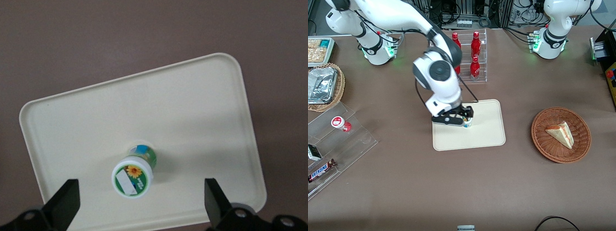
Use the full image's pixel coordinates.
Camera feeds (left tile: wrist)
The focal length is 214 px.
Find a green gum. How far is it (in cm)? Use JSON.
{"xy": [133, 176], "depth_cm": 28.3}
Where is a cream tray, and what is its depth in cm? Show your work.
Location: (198, 112)
Endpoints: (35, 174), (253, 129)
Size in pixels = √((253 − 35)² + (174 − 129)²) = 223 px
Physical size ≈ 38.5 cm
Depth = focal length × physical size ÷ size in pixels = 214 × 38.5 ÷ 223 = 36.9 cm
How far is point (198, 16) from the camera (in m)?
0.333
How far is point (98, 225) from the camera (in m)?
0.388
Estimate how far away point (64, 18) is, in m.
0.356
